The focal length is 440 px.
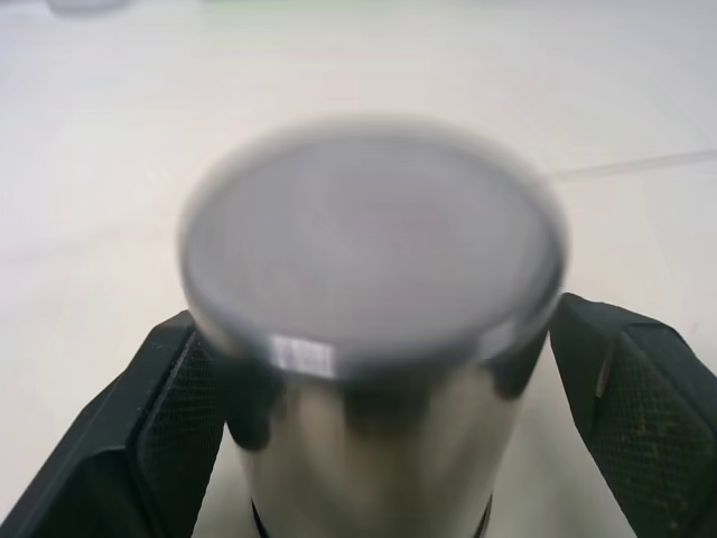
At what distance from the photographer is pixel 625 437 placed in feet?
0.22

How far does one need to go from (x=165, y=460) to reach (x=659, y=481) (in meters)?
0.07

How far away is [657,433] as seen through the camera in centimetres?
6.2

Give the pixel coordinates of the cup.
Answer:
(369, 280)

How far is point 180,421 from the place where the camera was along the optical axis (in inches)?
2.65

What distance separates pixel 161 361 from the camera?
2.64 inches

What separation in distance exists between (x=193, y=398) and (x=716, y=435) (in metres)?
0.07

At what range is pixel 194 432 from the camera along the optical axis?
0.234 ft

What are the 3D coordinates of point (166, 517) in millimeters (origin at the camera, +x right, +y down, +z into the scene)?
(-28, 35, 63)

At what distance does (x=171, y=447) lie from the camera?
0.07 meters

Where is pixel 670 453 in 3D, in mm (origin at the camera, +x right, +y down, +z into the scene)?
(43, 25, 60)

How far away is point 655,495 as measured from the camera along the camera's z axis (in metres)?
0.06

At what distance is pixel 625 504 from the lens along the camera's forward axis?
0.07 m
